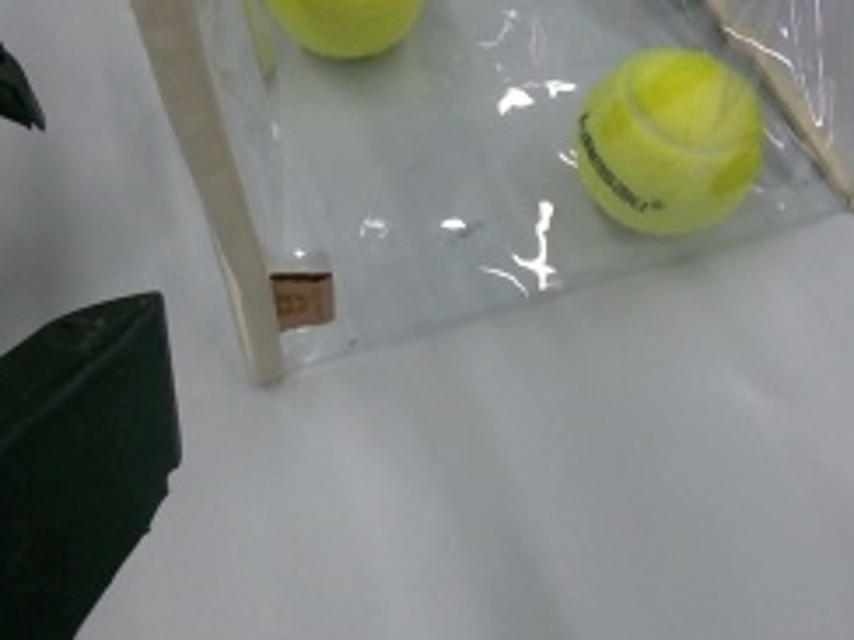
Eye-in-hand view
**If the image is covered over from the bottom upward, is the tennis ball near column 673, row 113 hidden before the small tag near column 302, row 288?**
No

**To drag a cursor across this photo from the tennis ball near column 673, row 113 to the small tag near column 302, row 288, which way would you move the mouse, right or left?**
Left

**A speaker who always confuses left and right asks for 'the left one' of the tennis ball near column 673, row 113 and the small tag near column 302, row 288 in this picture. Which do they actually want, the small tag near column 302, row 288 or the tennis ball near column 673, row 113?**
The tennis ball

